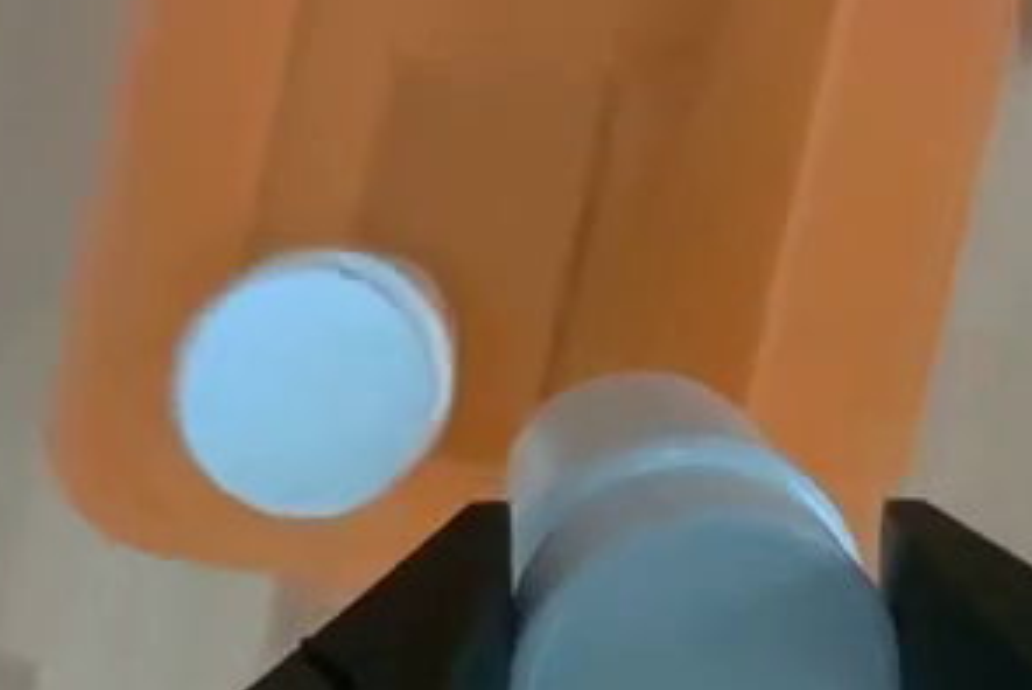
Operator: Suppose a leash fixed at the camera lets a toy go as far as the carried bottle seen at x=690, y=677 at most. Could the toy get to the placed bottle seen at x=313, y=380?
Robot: No
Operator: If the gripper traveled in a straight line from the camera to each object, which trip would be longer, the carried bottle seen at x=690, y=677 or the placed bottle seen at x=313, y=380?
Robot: The placed bottle
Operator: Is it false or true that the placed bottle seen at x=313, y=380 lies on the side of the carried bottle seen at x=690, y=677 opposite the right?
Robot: True
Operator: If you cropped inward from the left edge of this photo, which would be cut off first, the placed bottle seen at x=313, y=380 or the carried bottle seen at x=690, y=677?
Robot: The placed bottle
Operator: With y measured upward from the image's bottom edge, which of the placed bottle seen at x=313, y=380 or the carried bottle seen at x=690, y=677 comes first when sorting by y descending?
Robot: The placed bottle
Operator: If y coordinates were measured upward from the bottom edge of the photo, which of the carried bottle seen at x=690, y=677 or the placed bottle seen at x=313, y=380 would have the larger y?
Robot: The placed bottle
